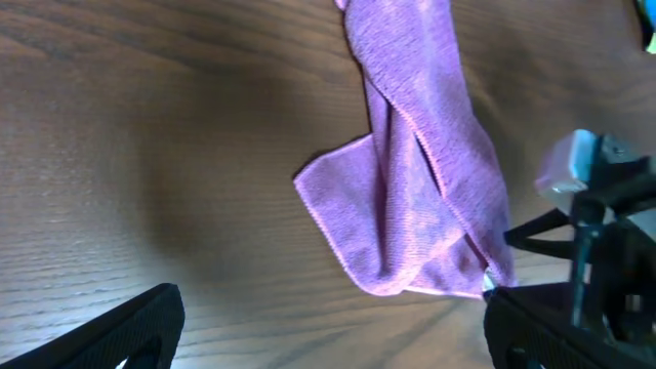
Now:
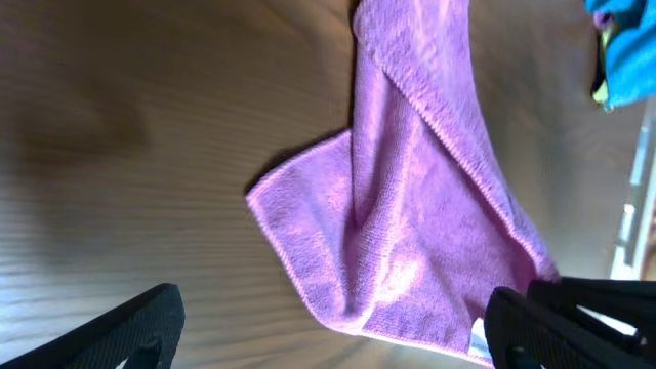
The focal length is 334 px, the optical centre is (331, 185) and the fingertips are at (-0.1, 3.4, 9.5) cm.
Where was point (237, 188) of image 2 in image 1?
[286, 176]
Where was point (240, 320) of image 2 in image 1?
[316, 296]
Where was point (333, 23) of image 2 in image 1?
[341, 61]
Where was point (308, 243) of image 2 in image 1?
[343, 215]
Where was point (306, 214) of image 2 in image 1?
[340, 192]
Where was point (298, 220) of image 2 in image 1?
[334, 197]
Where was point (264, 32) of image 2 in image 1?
[291, 81]
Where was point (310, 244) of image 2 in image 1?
[345, 216]
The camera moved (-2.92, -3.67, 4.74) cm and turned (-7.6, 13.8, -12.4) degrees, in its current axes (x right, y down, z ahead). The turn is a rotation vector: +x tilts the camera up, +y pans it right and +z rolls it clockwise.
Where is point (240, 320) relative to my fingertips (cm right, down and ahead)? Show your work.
Same point in image 1: (316, 296)
Lens distortion: small
With the camera's turn undone = (316, 296) rotated by (7.6, -13.8, 12.4) degrees = (216, 238)
Parallax in y = 238 - 320 = -82 px
Pixels from centre = 238 - 185 = 53 px
Depth = (focal length × move down - pixels from centre × move ahead) / parallax = (334 × (-3.67) - 53 × 4.74) / (-82) = (-1225.78 - 251.22) / (-82) = -1477 / (-82) = 18.0 cm
Right of the camera = (x - centre x) × depth / focal length = (240 - 331) × 18.0 / 334 = -4.9 cm
Down from the camera = (y - centre y) × depth / focal length = (320 - 185) × 18.0 / 334 = 7.3 cm
Offset = (right, down, depth) - fingertips = (-4.9, 7.3, 18.0) - (-0.1, 3.4, 9.5) = (-4.8, 3.9, 8.5) cm
If I closed now, would that point be between the fingertips? no
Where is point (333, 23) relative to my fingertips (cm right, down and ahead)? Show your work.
Same point in image 1: (341, 61)
Lens distortion: small
With the camera's turn undone = (341, 61) rotated by (7.6, -13.8, 12.4) degrees = (292, 2)
Parallax in x = 292 - 333 = -41 px
Pixels from centre = 292 - 331 = -39 px
Depth = (focal length × move right - pixels from centre × move ahead) / parallax = (334 × (-2.92) - (-39) × 4.74) / (-41) = (-975.28 - (-184.86)) / (-41) = -790.42 / (-41) = 19.3 cm
Right of the camera = (x - centre x) × depth / focal length = (333 - 331) × 19.3 / 334 = 0.1 cm
Down from the camera = (y - centre y) × depth / focal length = (23 - 185) × 19.3 / 334 = -9.4 cm
Offset = (right, down, depth) - fingertips = (0.1, -9.4, 19.3) - (-0.1, 3.4, 9.5) = (0.2, -12.8, 9.8) cm
If I closed now, would that point be between the fingertips? no
